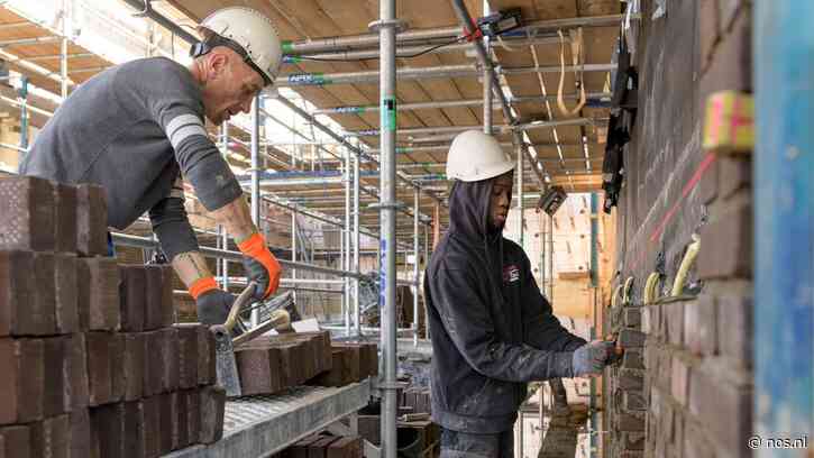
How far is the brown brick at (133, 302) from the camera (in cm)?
222.9
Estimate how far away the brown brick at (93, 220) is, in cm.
205.7
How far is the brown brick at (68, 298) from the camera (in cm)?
194.0
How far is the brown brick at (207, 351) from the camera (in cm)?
259.4
